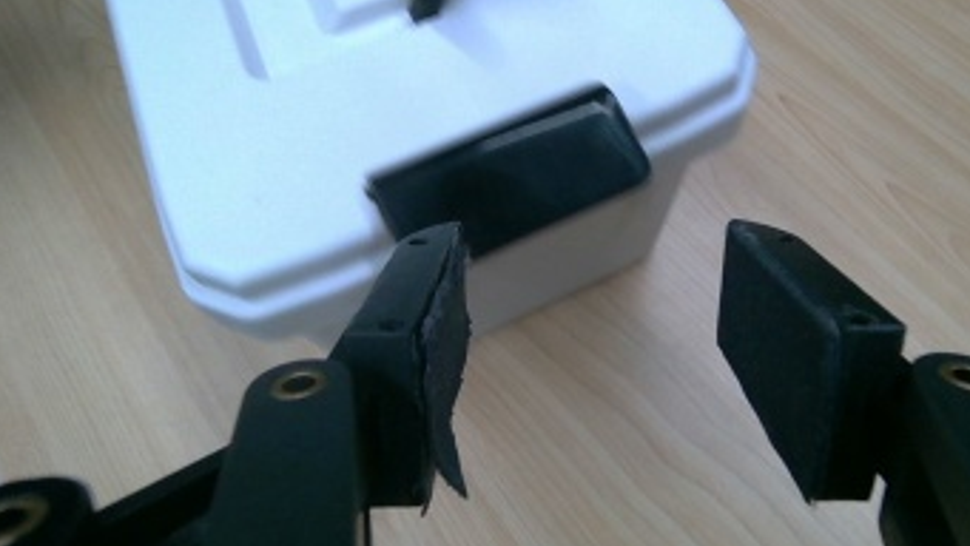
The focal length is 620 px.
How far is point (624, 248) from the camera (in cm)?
26.8
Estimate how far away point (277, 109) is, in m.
0.177
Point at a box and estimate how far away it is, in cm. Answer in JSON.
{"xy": [305, 92], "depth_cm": 18.0}
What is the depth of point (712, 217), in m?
0.315
